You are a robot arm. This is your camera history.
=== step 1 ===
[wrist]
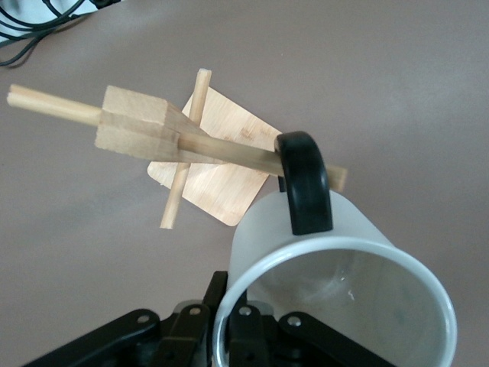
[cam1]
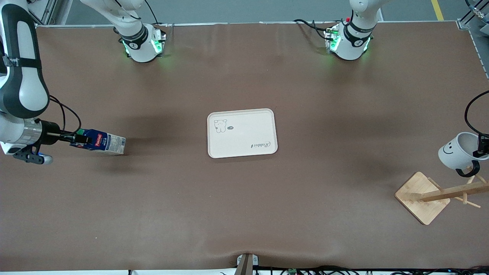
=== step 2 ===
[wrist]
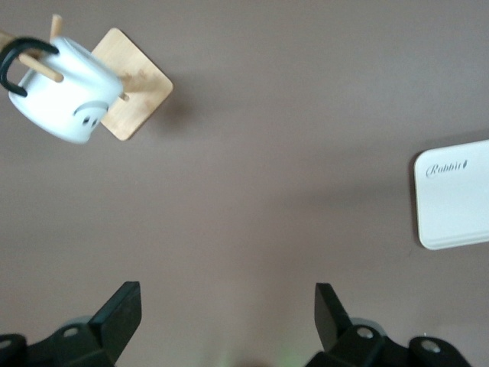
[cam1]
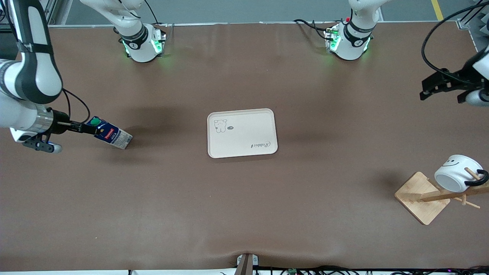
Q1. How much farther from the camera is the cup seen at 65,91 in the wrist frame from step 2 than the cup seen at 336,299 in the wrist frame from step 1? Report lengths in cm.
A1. 12.0

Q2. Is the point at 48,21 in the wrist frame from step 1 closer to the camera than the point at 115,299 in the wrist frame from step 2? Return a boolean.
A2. False

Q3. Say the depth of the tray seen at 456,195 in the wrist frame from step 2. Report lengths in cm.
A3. 63.0

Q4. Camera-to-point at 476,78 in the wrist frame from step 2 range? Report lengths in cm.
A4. 59.1

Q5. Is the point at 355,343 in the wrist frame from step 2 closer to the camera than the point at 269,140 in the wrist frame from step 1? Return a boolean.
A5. True

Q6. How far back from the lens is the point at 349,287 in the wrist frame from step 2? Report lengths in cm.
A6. 67.6

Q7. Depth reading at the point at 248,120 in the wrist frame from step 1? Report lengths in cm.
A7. 44.2

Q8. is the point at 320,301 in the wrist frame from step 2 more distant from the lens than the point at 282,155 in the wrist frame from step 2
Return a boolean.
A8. False

